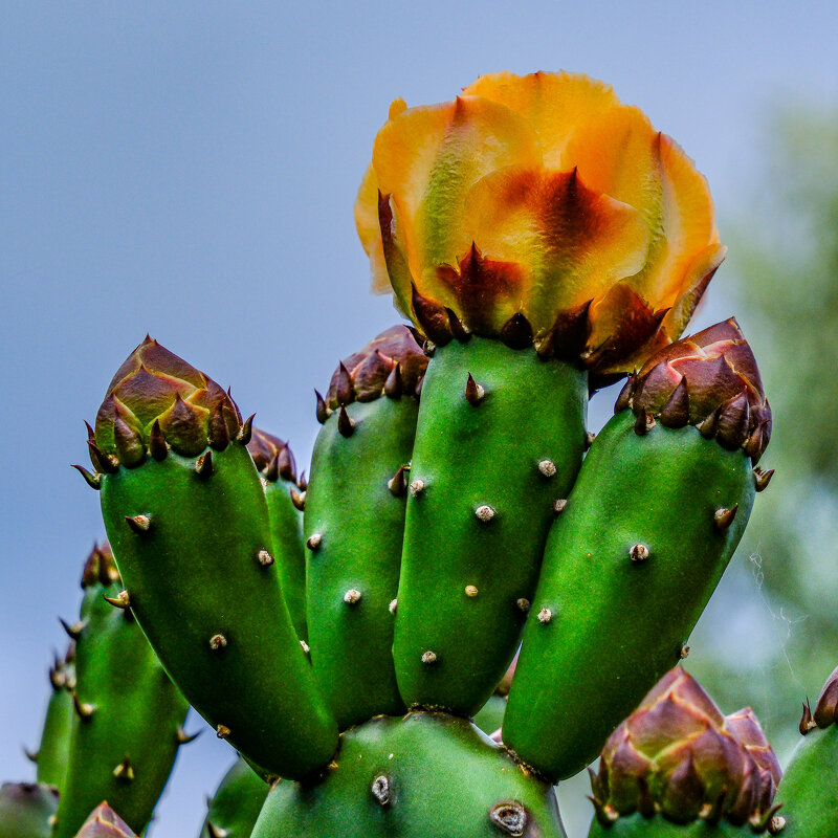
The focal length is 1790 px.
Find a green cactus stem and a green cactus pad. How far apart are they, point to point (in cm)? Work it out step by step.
Green cactus stem: pixel (638, 547), depth ≈ 27.0 cm
Green cactus pad: pixel (481, 513), depth ≈ 28.1 cm
Offset in the image plane ≈ 2.4 cm
Depth offset = 28.1 - 27.0 = 1.1 cm
Straight-line distance = sqrt(offset in the image plane^2 + depth offset^2) = sqrt(2.4^2 + 1.1^2) = 2.6 cm
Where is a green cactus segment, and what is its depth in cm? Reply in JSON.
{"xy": [205, 560], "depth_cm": 26.9}
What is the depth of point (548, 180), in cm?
28.4
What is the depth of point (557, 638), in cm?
27.5
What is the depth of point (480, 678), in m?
0.29
